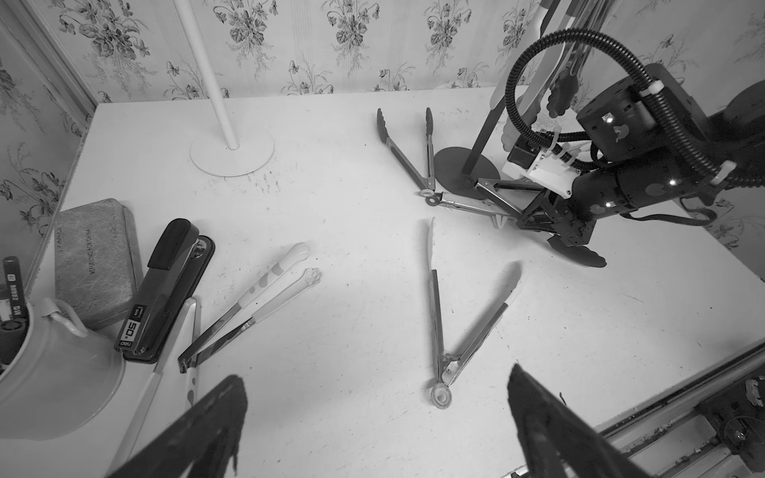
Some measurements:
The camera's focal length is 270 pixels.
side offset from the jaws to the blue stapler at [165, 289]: Left: 0.238 meters
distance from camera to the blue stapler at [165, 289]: 0.301 meters
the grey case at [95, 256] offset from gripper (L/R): Left: 0.334 meters
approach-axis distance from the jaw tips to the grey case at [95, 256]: 0.210 meters
